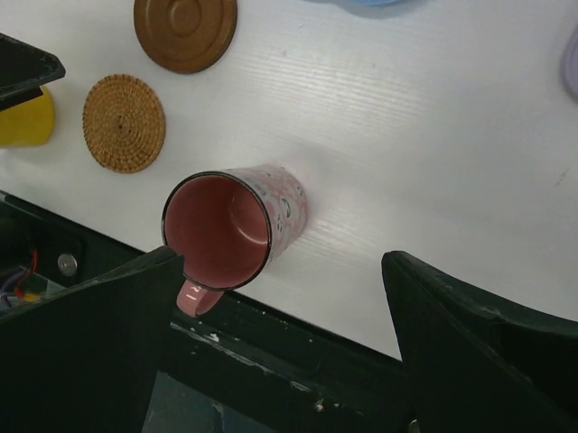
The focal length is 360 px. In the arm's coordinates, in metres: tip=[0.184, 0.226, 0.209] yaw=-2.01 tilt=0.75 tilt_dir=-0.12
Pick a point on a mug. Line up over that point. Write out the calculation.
Mug: at (229, 220)
Spot straight below the gripper: (342, 200)
Gap right in the picture ≈ -0.112 m
Gap up in the picture ≈ -0.023 m
Picture right, in the arm's axes = (cos(yaw), sin(yaw)) = (cos(-2.01), sin(-2.01)) = (-0.425, -0.905)
Picture up, in the arm's axes = (-sin(yaw), cos(yaw)) = (0.905, -0.425)
Move = gap right × picture right + gap up × picture up = -0.112 × (-0.425, -0.905) + (-0.023) × (0.905, -0.425) = (0.027, 0.111) m
Goal = tip + move = (0.184, 0.226) + (0.027, 0.111) = (0.211, 0.337) m
Distance to move = √(0.027² + 0.111²) = 0.114 m
Lined up before moving (within 0.02 m)? 0.114 ≥ 0.02, so no
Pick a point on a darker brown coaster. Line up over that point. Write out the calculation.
Darker brown coaster: at (185, 35)
Spot straight below the gripper: (342, 200)
Gap right in the picture ≈ -0.159 m
Gap up in the picture ≈ 0.160 m
Picture right, in the arm's axes = (cos(yaw), sin(yaw)) = (cos(-2.01), sin(-2.01)) = (-0.425, -0.905)
Picture up, in the arm's axes = (-sin(yaw), cos(yaw)) = (0.905, -0.425)
Move = gap right × picture right + gap up × picture up = -0.159 × (-0.425, -0.905) + 0.160 × (0.905, -0.425) = (0.212, 0.076) m
Goal = tip + move = (0.184, 0.226) + (0.212, 0.076) = (0.396, 0.302) m
Distance to move = √(0.212² + 0.076²) = 0.225 m
Lined up before moving (within 0.02 m)? 0.225 ≥ 0.02, so no
